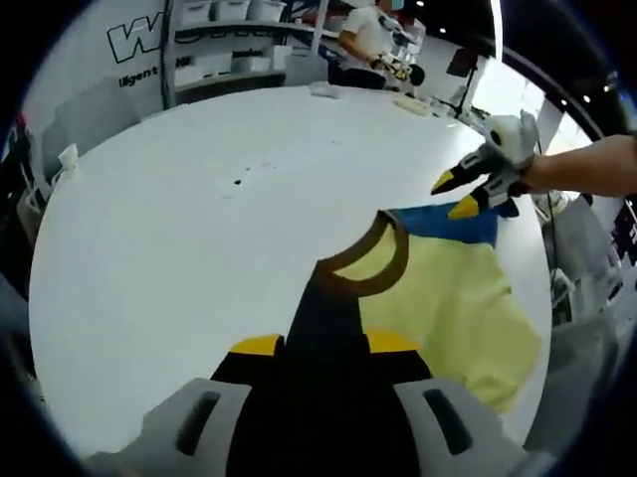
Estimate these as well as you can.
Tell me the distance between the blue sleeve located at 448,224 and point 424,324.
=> The distance is about 17.8 cm.
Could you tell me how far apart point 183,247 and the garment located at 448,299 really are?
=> approx 29.9 cm
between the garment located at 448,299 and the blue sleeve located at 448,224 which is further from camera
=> The blue sleeve, I'd say.
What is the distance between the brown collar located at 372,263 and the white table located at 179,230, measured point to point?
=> Looks like 22.4 cm.
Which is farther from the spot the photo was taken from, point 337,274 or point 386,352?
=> I'd go with point 337,274.
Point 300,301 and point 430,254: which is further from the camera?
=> That's point 430,254.
